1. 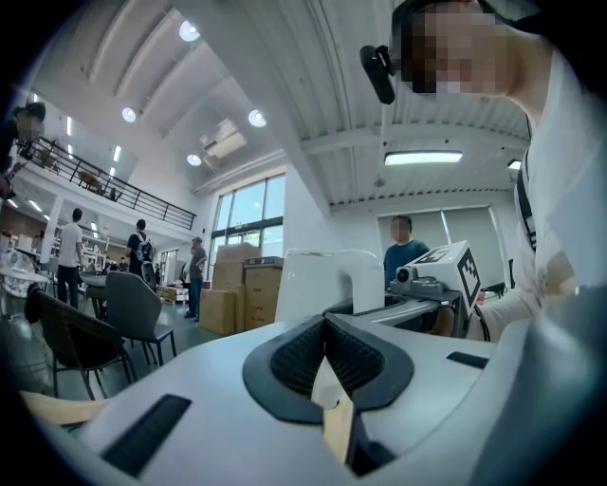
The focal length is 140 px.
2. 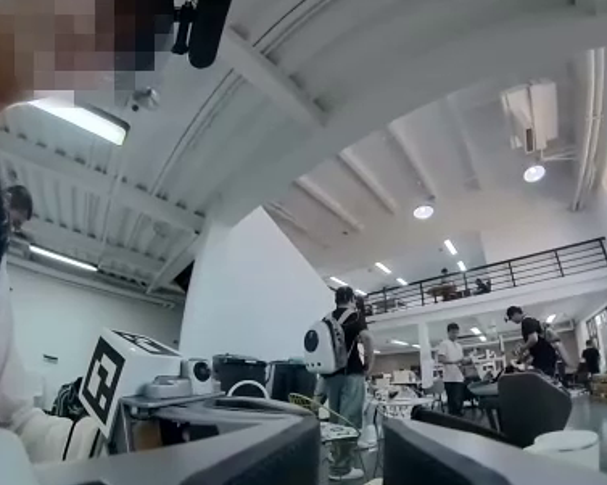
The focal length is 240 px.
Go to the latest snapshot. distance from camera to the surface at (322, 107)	1.75 m
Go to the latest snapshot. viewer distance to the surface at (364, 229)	8.35 m
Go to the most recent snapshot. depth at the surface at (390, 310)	7.17 m
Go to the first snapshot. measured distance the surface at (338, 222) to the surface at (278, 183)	2.59 m
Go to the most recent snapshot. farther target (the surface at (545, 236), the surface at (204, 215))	The surface at (545, 236)
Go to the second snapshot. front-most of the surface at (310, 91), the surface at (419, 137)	The surface at (310, 91)
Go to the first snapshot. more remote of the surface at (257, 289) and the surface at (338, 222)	The surface at (338, 222)
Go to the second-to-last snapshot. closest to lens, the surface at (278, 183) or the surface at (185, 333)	The surface at (185, 333)
